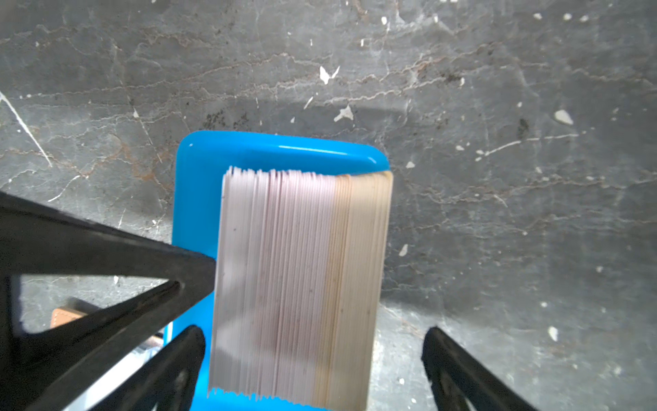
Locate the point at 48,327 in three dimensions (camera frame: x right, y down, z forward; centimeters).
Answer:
(-19.6, 8.3, 16.8)

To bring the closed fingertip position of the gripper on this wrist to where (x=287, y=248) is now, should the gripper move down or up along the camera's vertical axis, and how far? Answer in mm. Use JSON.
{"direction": "up", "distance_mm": 35}

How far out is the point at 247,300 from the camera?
0.298 ft

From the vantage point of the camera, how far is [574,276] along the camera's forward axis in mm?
120

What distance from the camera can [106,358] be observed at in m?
0.076

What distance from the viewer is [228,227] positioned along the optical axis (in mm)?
90

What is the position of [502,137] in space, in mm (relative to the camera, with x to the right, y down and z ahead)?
(100, -34, 123)

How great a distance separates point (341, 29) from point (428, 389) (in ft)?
0.657

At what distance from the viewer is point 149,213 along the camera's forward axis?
155 millimetres

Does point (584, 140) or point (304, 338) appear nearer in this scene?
point (304, 338)

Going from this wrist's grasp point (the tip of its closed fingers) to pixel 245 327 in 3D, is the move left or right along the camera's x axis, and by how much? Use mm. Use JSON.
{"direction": "left", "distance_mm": 29}

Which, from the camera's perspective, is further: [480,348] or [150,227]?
[150,227]

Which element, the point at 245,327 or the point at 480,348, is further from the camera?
the point at 480,348

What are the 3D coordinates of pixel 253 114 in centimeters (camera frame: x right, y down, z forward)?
(-3.9, -5.3, 14.2)

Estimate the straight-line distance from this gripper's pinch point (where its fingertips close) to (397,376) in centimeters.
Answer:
7.4

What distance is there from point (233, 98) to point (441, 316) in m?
0.173

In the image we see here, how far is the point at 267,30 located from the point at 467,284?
7.11 inches

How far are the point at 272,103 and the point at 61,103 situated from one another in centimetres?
15.6

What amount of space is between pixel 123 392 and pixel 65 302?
0.166 m

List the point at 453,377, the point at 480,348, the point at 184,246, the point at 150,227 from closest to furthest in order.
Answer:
the point at 453,377
the point at 184,246
the point at 480,348
the point at 150,227

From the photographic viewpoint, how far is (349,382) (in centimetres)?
8.8

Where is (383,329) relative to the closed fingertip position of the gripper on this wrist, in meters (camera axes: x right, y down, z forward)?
(0.039, 0.017, 0.040)

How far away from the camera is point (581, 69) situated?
0.118 m

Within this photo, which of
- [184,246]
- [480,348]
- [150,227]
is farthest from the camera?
[150,227]

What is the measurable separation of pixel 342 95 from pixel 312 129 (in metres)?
0.025

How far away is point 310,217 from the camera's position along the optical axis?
87 mm

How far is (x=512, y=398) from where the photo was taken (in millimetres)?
60
